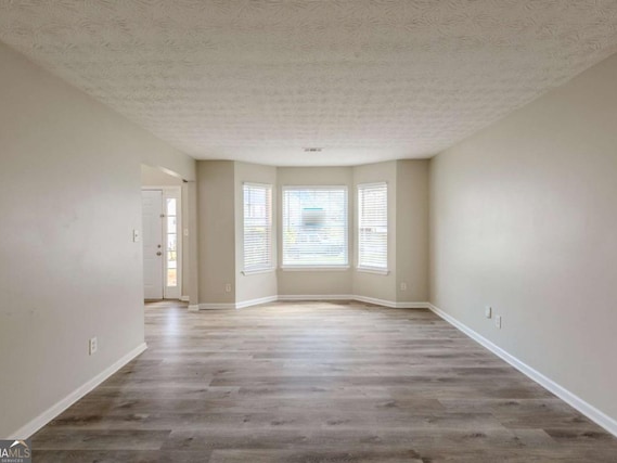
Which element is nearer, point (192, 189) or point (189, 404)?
point (189, 404)

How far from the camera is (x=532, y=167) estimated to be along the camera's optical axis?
2.86m

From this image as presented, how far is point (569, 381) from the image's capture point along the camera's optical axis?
8.12 feet

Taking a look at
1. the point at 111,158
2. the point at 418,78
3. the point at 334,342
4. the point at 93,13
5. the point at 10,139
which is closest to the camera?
the point at 93,13

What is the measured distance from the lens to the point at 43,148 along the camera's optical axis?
2255 mm

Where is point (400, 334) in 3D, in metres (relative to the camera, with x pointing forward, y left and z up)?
(4.03, -1.13, -1.26)

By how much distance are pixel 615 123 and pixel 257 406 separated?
10.1 feet

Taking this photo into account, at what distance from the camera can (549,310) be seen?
106 inches

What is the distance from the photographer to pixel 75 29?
1820mm

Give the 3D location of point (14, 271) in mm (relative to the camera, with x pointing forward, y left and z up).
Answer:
(2017, 1788, -244)

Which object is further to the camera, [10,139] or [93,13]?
[10,139]

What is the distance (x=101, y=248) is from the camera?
2853mm

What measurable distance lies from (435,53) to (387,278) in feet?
12.9

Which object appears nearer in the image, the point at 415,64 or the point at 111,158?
the point at 415,64

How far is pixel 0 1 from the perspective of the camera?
1.59m

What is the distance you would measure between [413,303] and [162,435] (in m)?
4.17

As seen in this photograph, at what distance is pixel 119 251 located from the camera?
311 centimetres

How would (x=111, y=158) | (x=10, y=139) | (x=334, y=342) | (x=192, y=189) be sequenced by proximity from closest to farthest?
(x=10, y=139) < (x=111, y=158) < (x=334, y=342) < (x=192, y=189)

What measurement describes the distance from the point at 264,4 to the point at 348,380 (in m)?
2.76

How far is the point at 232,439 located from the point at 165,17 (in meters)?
2.46

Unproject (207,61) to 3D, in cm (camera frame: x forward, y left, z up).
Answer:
(216, 66, 111)

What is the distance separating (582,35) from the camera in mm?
1872

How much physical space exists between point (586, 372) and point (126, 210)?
404cm
